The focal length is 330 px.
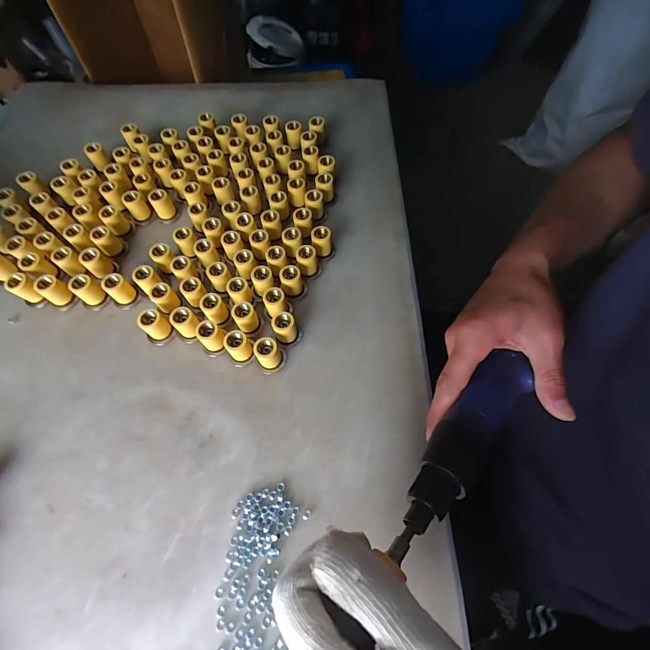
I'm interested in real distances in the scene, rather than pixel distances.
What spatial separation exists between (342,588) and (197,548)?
175mm

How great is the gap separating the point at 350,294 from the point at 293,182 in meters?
0.16

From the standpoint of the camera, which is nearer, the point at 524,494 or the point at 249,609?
the point at 249,609

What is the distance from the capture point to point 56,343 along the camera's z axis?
35.0 centimetres

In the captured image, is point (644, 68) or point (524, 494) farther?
point (644, 68)

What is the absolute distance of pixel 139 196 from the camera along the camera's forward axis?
40.6 centimetres

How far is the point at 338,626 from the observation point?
14.6 cm

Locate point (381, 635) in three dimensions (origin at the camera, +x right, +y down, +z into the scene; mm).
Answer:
(24, 133, 142)

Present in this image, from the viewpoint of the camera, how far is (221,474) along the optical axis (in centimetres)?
29.5

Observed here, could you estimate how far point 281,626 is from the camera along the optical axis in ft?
0.50

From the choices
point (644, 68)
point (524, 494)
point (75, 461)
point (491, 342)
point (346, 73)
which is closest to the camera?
point (491, 342)

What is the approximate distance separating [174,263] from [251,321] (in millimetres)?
109

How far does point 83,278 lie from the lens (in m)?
0.35

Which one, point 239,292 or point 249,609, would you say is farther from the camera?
point 239,292

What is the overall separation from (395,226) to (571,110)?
120.1 centimetres

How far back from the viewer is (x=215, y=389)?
0.33 meters

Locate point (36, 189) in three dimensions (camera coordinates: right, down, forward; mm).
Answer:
(-356, -168, 412)

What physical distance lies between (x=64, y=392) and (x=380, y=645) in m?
0.34

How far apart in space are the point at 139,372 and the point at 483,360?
32.1 centimetres

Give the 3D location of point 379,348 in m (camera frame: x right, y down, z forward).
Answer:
(0.057, 0.025, 0.348)

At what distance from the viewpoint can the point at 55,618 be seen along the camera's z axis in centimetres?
25.4

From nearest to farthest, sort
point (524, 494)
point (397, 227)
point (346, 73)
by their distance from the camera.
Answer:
point (524, 494) < point (397, 227) < point (346, 73)

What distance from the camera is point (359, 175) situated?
0.47 meters
